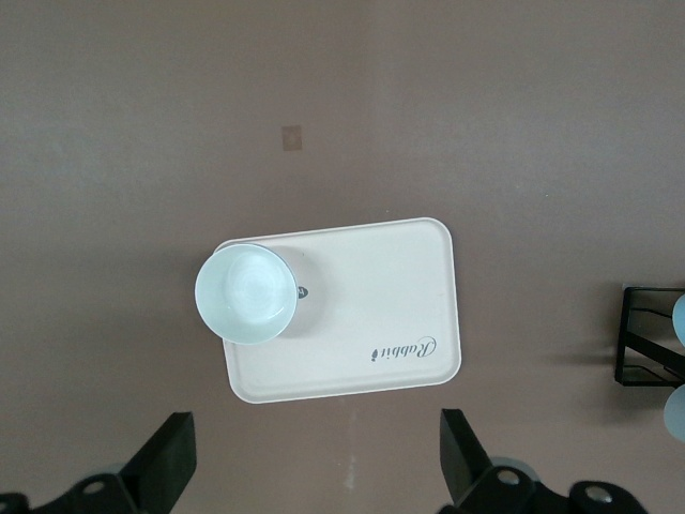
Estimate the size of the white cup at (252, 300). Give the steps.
Actual size ≈ 12.1 cm
Endpoints: (210, 257), (282, 330)
Apparent size = sqrt((282 - 210)^2 + (330 - 257)^2) = 103 px
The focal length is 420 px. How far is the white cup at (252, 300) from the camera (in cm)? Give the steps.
Depth = focal length * actual size / apparent size = 420 * 12.1 / 103 = 49.3 cm
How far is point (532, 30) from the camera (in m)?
0.491
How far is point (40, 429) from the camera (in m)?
0.572
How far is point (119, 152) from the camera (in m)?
0.518
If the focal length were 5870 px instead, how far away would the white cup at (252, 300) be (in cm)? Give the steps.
Depth = focal length * actual size / apparent size = 5870 * 12.1 / 103 = 689.6 cm
